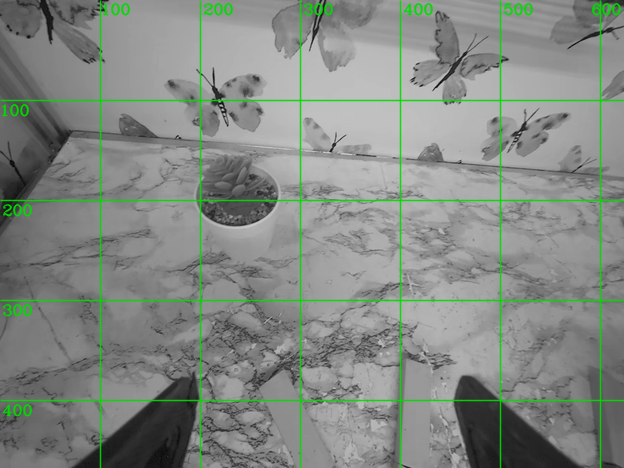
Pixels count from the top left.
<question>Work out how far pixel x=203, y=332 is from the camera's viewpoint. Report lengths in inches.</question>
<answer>Approximately 11.5 inches</answer>
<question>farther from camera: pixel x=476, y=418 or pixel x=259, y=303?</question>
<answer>Pixel x=259, y=303</answer>
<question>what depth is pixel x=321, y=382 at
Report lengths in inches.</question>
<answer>Approximately 11.0 inches</answer>
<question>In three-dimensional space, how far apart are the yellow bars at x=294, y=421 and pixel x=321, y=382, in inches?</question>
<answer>Approximately 1.8 inches</answer>
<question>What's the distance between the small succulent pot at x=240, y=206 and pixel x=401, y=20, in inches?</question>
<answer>Approximately 12.7 inches</answer>
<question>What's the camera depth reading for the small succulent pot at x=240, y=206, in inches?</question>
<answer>Approximately 11.2 inches</answer>
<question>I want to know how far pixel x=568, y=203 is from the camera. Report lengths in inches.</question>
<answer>Approximately 18.9 inches</answer>
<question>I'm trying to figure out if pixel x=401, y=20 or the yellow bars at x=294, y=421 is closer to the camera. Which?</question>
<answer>The yellow bars at x=294, y=421</answer>
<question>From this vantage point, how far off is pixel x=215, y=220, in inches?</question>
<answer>Approximately 10.8 inches</answer>
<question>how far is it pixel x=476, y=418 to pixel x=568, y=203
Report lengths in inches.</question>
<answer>Approximately 23.7 inches</answer>
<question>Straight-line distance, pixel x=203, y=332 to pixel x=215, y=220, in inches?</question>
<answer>Approximately 4.6 inches</answer>
